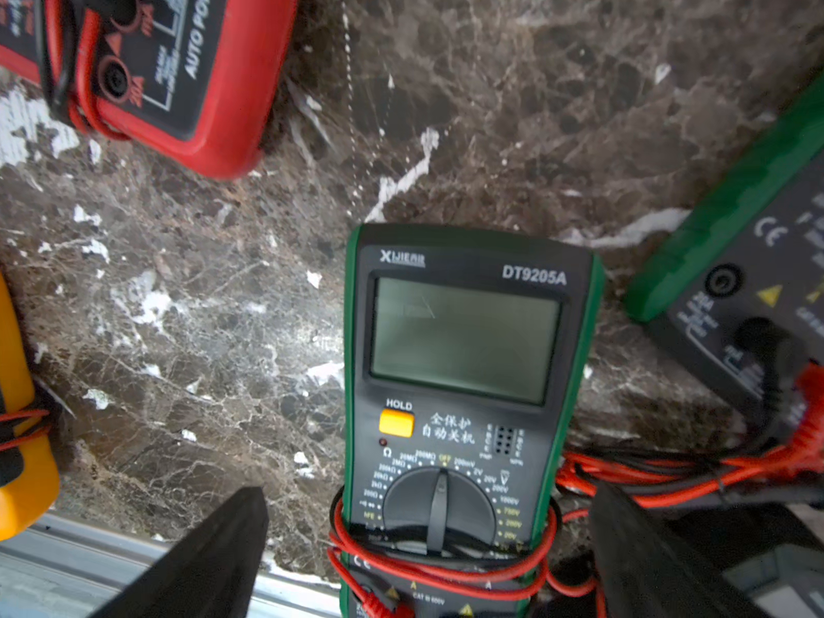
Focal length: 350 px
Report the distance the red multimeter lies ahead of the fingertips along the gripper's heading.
Approx. 6.1 cm
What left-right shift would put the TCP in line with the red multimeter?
Left 7.5 cm
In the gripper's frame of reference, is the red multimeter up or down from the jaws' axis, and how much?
Up 10.2 cm
